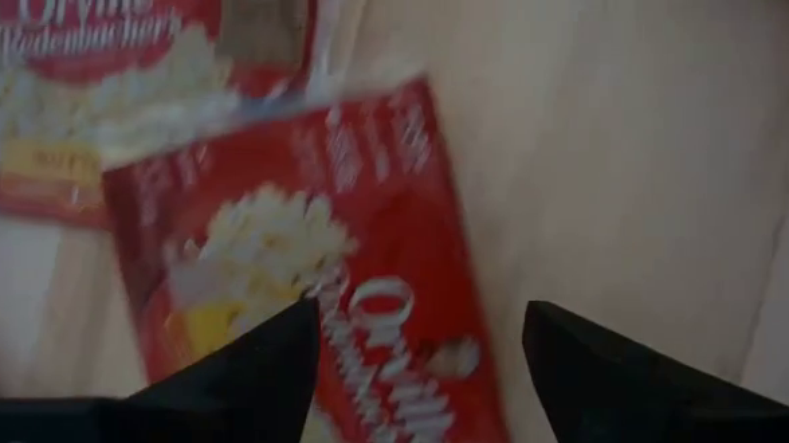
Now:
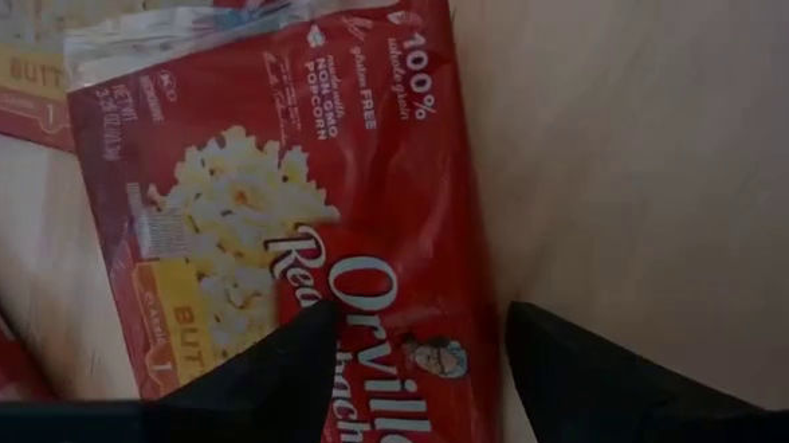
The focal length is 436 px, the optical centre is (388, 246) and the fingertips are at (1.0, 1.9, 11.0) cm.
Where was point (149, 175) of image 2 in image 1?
[184, 233]
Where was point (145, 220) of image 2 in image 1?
[180, 271]
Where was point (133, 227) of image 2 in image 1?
[167, 280]
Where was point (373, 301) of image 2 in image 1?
[393, 316]
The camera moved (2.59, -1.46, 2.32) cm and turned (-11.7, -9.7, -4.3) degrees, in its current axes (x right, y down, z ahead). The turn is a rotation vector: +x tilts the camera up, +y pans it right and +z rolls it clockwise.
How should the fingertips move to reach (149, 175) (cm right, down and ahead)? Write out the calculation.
Match in image 1: (184, 233)
Lens distortion: small
With the camera's turn undone = (184, 233) rotated by (11.7, 9.7, 4.3) degrees = (268, 133)
Disparity in x = 268 - 149 = 119 px
Pixels from centre = 268 - 388 = -120 px
Depth = (focal length * move right - pixels from centre * move ahead) / disparity = (436 * 2.59 - (-120) * 2.32) / 119 = (1129.24 - (-278.4)) / 119 = 1407.64 / 119 = 11.8 cm
Right of the camera = (x - centre x) * depth / focal length = (149 - 388) * 11.8 / 436 = -6.5 cm
Down from the camera = (y - centre y) * depth / focal length = (175 - 246) * 11.8 / 436 = -1.9 cm
From the fingertips = (right, down, depth) - fingertips = (-6.5, -1.9, 11.8) - (1.0, 1.9, 11.0) = (-7.5, -3.8, 0.8) cm
Would the fingertips close on that exact spot? no
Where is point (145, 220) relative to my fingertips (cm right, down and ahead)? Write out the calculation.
Match in image 1: (180, 271)
Lens distortion: small
With the camera's turn undone = (180, 271) rotated by (11.7, 9.7, 4.3) degrees = (265, 170)
Disparity in x = 265 - 145 = 120 px
Pixels from centre = 265 - 388 = -123 px
Depth = (focal length * move right - pixels from centre * move ahead) / disparity = (436 * 2.59 - (-123) * 2.32) / 120 = (1129.24 - (-285.36)) / 120 = 1414.6 / 120 = 11.8 cm
Right of the camera = (x - centre x) * depth / focal length = (145 - 388) * 11.8 / 436 = -6.6 cm
Down from the camera = (y - centre y) * depth / focal length = (220 - 246) * 11.8 / 436 = -0.7 cm
From the fingertips = (right, down, depth) - fingertips = (-6.6, -0.7, 11.8) - (1.0, 1.9, 11.0) = (-7.6, -2.6, 0.8) cm
Would the fingertips close on that exact spot? no
